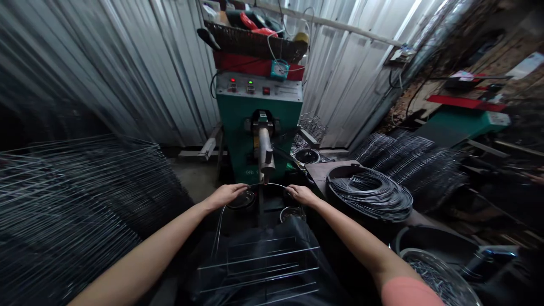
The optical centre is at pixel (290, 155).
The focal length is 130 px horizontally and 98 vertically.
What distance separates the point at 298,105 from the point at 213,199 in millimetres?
575

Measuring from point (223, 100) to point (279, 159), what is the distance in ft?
1.727

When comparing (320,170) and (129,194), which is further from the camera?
(320,170)

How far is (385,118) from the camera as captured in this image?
6.111 ft

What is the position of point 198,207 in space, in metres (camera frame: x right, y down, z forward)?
(-0.217, 0.162, 0.317)

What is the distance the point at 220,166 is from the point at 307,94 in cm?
107.4

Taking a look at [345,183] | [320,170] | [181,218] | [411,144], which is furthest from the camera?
[411,144]

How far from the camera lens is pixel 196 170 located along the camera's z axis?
4.368 ft

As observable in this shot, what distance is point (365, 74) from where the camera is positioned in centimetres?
113.8

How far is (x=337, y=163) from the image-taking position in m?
0.990

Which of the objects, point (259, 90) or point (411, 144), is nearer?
point (259, 90)

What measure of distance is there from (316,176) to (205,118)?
1152 millimetres

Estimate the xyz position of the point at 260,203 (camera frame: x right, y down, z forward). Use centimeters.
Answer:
(-21.9, 46.3, 98.4)

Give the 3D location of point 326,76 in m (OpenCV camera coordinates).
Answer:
(0.279, -0.828, 1.067)

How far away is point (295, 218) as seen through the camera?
0.534 m

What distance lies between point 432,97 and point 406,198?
1.431 m

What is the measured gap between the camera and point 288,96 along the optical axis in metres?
0.583

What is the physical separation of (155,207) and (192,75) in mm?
1068

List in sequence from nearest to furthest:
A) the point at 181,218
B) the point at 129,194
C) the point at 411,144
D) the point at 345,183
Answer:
the point at 181,218 < the point at 129,194 < the point at 345,183 < the point at 411,144

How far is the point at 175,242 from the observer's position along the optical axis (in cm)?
25.6

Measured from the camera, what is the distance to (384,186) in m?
0.638

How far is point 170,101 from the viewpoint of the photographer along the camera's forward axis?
1.010m

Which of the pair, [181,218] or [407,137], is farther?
[407,137]
